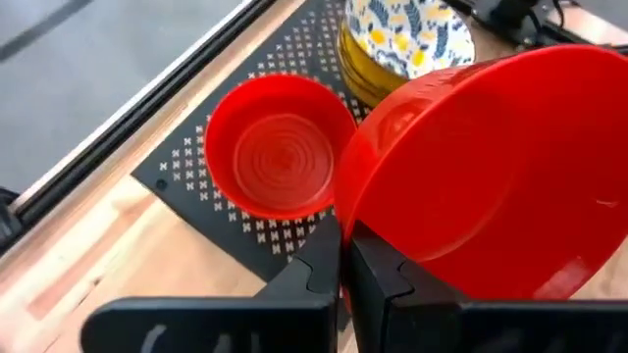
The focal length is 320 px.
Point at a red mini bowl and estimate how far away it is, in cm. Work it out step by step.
Location: (280, 131)
Edges: (252, 214), (298, 76)
Span in pixels = √((298 − 252)² + (214 − 76)²) = 145 px
Real span ≈ 11.8 cm
Distance = focal length × real span ÷ span in pixels = 320 × 11.8 ÷ 145 = 26.0 cm
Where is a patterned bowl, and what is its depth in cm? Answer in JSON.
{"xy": [410, 33], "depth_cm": 31.7}
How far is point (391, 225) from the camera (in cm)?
14.8
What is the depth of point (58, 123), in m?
1.334
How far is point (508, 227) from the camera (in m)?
0.155
